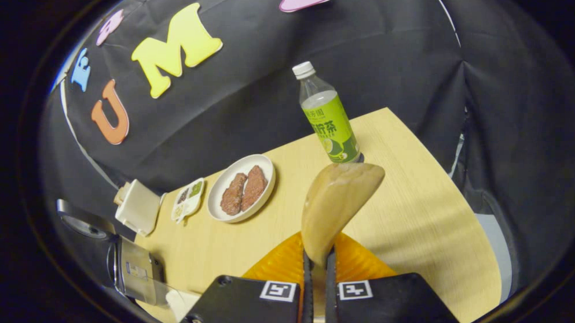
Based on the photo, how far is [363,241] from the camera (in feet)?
0.692

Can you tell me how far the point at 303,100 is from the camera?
0.865 feet

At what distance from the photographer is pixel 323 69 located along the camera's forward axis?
49.0cm

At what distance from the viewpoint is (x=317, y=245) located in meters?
0.095

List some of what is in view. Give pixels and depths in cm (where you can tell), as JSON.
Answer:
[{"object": "white container", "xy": [138, 207]}, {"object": "small divided dish", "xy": [187, 201], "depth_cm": 54.4}, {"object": "green tea bottle", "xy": [327, 120], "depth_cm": 26.2}, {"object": "wooden spoon", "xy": [335, 207], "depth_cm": 8.4}, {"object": "cooker", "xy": [129, 264]}]

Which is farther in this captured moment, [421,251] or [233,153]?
[233,153]

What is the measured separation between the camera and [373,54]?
0.428 meters

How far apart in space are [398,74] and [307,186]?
49.2 centimetres

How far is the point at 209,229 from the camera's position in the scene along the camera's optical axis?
16.01 inches

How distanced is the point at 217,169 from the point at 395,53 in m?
0.833

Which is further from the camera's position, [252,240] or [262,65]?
[262,65]

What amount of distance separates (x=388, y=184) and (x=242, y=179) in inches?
13.47

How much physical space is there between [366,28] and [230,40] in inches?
16.39

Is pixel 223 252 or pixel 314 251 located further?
pixel 223 252

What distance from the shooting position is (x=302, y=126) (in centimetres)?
63.3

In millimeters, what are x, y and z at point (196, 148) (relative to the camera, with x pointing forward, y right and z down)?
(694, -374, -59)

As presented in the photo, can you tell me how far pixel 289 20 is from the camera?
392mm

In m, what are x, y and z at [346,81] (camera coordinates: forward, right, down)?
(0.502, 0.174, -0.282)
